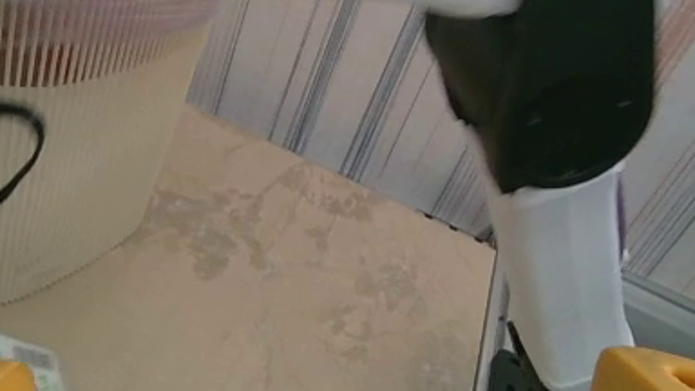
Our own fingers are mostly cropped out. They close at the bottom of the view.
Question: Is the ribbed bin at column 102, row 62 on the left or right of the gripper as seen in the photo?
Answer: left

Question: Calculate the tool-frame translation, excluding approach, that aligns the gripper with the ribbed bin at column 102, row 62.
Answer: left 4.6 in, then down 2.9 in

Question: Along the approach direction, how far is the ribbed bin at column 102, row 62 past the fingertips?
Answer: 12.2 in

